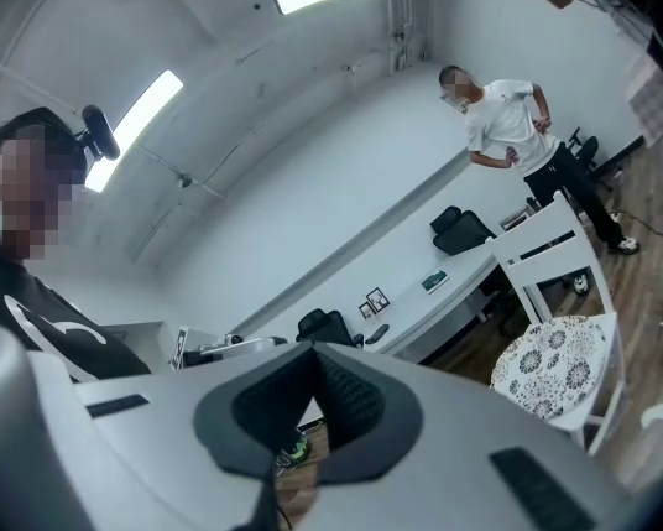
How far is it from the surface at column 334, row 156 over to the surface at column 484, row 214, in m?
roughly 1.678m
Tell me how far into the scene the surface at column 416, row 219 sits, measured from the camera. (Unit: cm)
roughly 171.1cm
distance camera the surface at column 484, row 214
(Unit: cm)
roughly 154.9cm
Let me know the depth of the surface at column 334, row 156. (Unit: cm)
roughly 182.9cm
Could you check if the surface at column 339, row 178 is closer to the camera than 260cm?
yes
